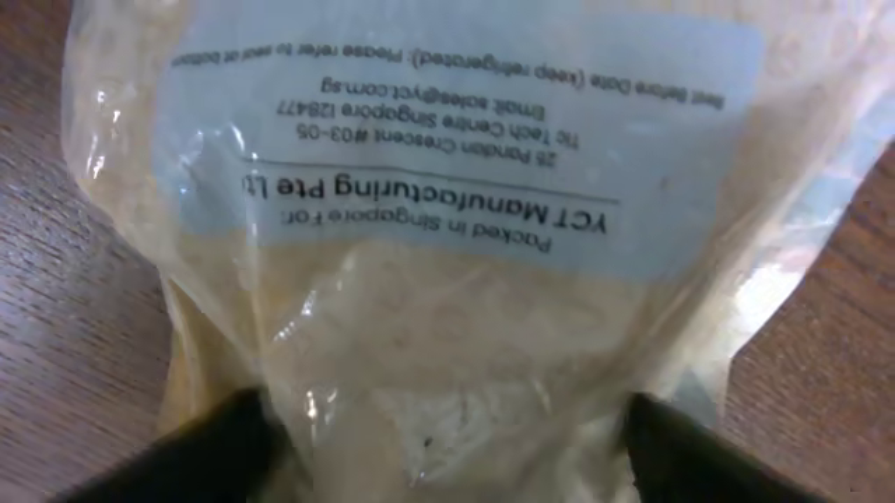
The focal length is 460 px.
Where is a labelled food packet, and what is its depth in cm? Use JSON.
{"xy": [477, 207], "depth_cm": 8.1}
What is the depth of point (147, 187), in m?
0.085
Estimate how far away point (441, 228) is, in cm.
8.1
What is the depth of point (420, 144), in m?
0.080
